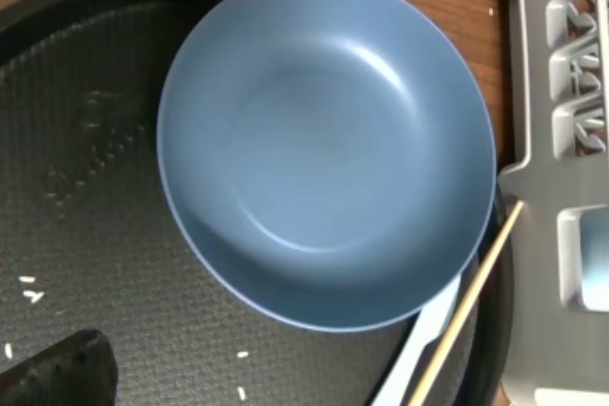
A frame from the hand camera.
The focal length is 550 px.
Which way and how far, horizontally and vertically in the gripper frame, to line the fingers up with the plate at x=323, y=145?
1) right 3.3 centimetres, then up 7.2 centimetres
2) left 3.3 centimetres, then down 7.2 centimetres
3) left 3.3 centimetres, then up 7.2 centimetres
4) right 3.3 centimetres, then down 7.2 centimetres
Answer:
2
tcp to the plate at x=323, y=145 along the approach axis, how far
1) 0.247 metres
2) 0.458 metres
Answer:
1
